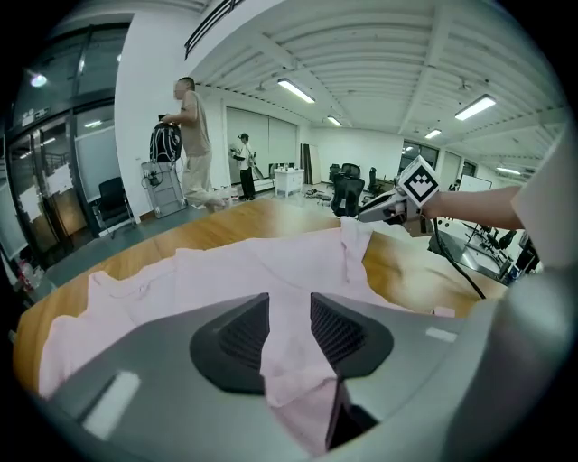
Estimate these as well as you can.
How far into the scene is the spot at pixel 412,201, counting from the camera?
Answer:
0.21 m
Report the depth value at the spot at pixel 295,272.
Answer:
0.22 m
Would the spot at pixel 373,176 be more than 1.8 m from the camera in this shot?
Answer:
yes
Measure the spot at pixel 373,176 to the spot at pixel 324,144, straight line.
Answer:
2.69 m
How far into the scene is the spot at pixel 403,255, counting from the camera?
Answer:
0.25 m
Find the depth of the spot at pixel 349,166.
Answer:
1.82 m
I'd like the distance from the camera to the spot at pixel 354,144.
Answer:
4.73 m
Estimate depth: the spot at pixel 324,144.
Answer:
5.36 m
